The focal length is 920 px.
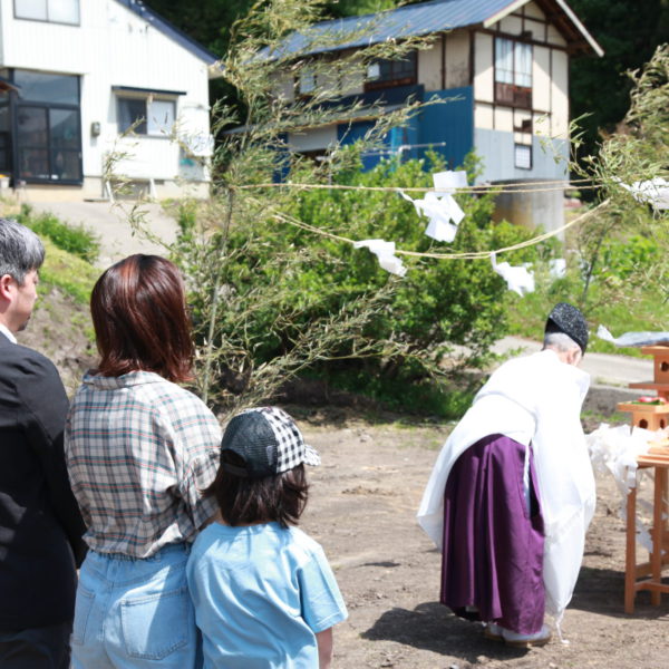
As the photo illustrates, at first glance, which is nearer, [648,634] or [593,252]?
[648,634]

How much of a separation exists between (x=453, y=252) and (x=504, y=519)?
5670mm

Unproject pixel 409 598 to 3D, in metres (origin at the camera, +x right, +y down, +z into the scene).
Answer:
(0.43, 1.50, 5.21)

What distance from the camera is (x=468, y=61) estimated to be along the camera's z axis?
26.3 metres

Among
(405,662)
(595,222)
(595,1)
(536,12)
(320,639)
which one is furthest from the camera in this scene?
(595,1)

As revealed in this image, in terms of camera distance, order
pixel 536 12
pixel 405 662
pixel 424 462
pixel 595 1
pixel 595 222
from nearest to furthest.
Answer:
pixel 405 662
pixel 595 222
pixel 424 462
pixel 536 12
pixel 595 1

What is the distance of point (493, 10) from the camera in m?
26.0

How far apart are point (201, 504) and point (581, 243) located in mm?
5116

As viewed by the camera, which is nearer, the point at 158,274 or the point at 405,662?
the point at 158,274

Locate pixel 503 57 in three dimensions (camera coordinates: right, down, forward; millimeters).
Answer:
(5033, -8255, 27375)

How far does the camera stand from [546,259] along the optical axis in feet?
31.1

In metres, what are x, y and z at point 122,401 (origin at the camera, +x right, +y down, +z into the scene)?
(-0.54, 0.17, 2.33)

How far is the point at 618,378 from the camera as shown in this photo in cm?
1221

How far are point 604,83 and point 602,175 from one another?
1264 inches

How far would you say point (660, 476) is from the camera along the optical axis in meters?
5.16

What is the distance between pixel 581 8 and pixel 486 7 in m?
9.16

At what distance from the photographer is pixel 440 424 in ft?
33.9

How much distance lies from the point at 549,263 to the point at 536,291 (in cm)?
95

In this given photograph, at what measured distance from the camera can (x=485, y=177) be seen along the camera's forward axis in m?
26.8

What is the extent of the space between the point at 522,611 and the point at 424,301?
6040 mm

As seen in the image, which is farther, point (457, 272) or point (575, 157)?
point (457, 272)

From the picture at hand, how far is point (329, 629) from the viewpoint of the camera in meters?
2.31

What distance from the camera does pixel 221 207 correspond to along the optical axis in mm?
4613
